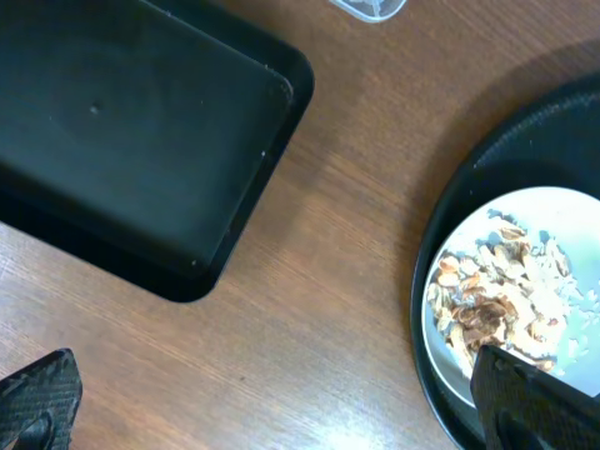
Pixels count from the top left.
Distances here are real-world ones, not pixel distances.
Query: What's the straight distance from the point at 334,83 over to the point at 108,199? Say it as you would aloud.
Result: Nineteen centimetres
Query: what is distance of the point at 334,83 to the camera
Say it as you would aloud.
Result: Thirty-one centimetres
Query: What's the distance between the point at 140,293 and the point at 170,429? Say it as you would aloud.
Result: Twelve centimetres
